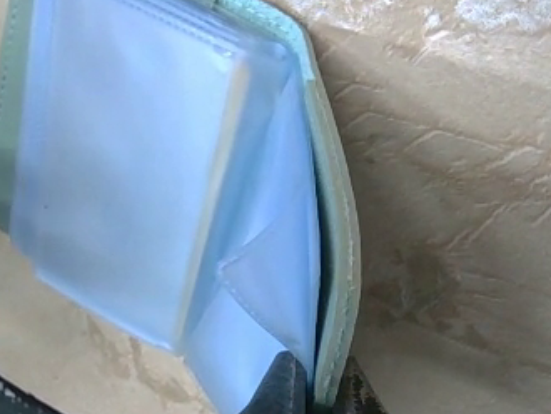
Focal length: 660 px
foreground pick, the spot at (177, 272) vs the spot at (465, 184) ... The spot at (465, 184)
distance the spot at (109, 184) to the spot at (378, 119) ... 7.6 cm
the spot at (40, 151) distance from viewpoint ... 19.4 cm
